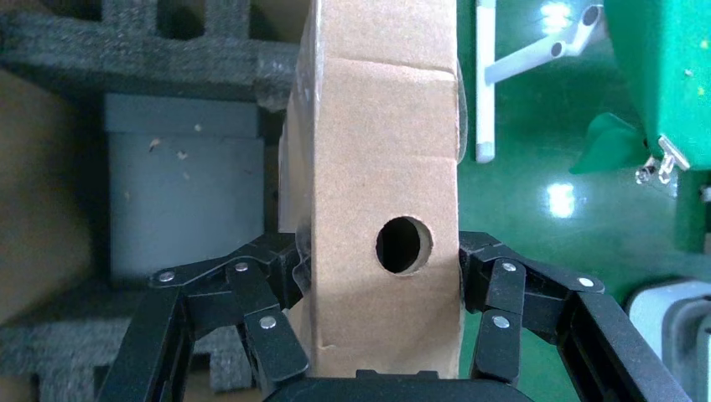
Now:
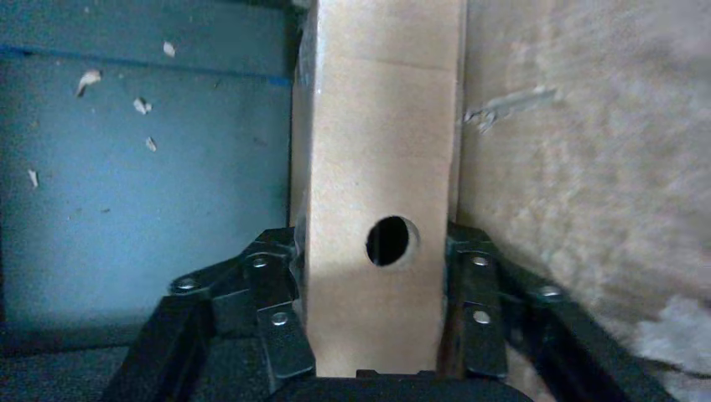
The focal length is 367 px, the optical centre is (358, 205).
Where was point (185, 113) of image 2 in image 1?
[205, 158]
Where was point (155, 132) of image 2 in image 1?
[188, 169]
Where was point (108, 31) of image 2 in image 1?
[166, 119]
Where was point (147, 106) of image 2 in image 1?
[185, 155]
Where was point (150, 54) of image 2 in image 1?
[187, 131]
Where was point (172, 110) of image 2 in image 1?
[198, 157]
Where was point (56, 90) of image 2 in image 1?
[139, 150]
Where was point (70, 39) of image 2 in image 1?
[148, 124]
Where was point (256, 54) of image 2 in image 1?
[243, 125]
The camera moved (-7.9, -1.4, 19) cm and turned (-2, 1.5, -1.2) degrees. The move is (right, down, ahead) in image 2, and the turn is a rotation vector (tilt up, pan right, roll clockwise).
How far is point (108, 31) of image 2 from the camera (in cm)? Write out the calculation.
Same point in image 1: (166, 119)
Lens distortion: small
With the camera's turn undone = (166, 119) rotated by (2, -1.5, 1.2) degrees = (154, 100)
Parallax in y = 100 − 31 = 69 px
Pixels from centre = 100 − 205 = -105 px
Depth = (focal length × move down − pixels from centre × move ahead) ÷ parallax = (367 × (-1.4) − (-105) × 19) ÷ 69 = (-513.8 − (-1995)) ÷ 69 = 1481.2 ÷ 69 = 21.5 cm
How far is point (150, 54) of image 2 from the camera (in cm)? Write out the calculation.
Same point in image 1: (187, 131)
Lens distortion: small
With the camera's turn undone = (187, 131) rotated by (2, -1.5, 1.2) degrees = (176, 113)
Parallax in y = 113 − 54 = 59 px
Pixels from centre = 113 − 205 = -92 px
Depth = (focal length × move down − pixels from centre × move ahead) ÷ parallax = (367 × (-1.4) − (-92) × 19) ÷ 59 = (-513.8 − (-1748)) ÷ 59 = 1234.2 ÷ 59 = 20.9 cm
